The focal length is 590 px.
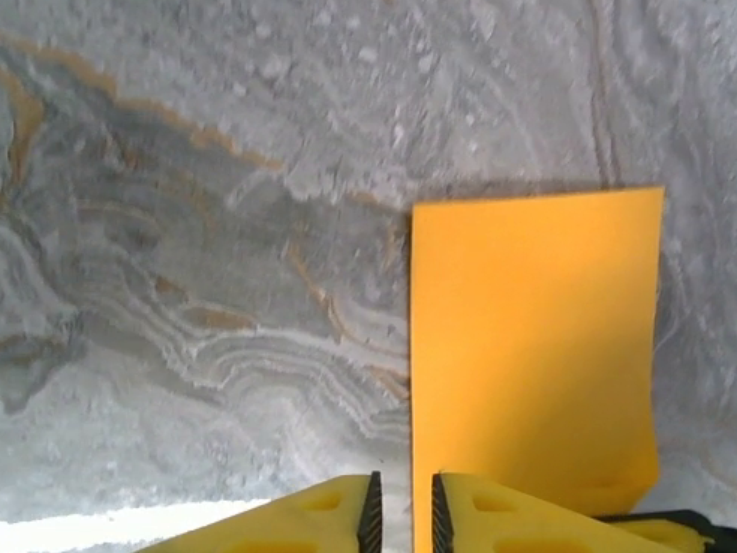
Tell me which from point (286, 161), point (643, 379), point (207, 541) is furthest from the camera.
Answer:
point (643, 379)

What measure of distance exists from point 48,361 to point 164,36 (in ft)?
0.224

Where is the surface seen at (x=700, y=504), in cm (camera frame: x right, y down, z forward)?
(13.1, 9.0, 22.2)

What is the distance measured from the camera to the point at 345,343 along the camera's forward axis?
0.145m

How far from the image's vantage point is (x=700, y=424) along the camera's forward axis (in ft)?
0.702

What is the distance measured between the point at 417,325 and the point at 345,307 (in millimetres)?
21

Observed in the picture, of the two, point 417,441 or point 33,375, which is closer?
point 33,375

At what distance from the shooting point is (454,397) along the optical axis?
0.161 m

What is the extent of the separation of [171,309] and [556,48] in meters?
0.121

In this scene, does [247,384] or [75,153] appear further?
[247,384]

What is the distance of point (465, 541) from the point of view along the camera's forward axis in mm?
67

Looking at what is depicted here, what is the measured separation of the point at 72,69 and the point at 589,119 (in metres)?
0.132

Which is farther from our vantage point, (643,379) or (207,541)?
(643,379)

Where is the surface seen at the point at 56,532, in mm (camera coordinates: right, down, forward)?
(-65, 53, 124)

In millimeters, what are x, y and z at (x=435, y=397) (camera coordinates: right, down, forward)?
(18, 33, 159)

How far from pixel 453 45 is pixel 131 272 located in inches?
3.64

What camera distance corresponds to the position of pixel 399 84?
5.55 inches

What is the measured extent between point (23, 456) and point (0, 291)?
1.32 inches

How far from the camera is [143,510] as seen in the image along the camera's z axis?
0.130m

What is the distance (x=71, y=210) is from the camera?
11.6 cm

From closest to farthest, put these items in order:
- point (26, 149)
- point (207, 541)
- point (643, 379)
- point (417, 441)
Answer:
point (207, 541) < point (26, 149) < point (417, 441) < point (643, 379)

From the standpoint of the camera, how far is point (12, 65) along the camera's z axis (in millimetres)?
109

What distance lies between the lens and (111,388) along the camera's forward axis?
0.407 feet
